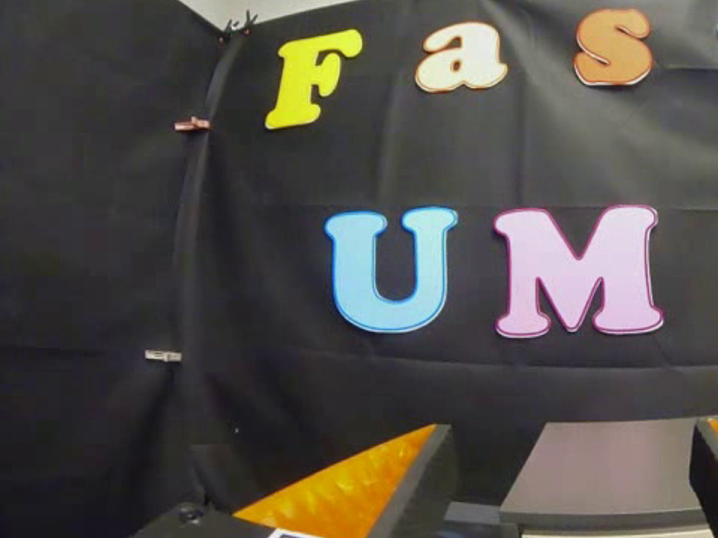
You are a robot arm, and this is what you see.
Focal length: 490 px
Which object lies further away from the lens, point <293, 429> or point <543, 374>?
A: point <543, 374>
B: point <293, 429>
B
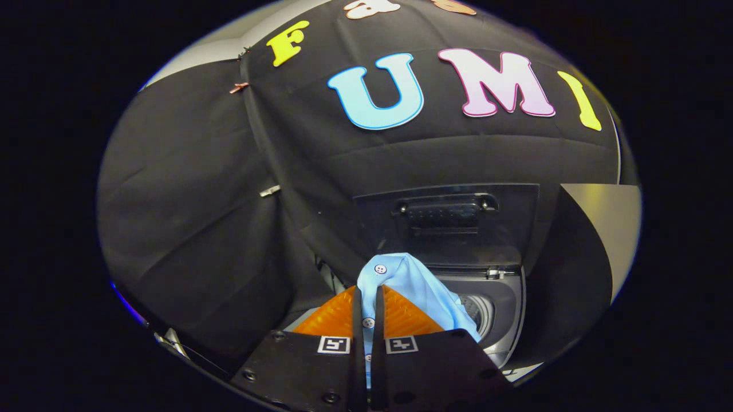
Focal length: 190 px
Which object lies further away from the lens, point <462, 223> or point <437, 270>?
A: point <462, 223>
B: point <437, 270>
B
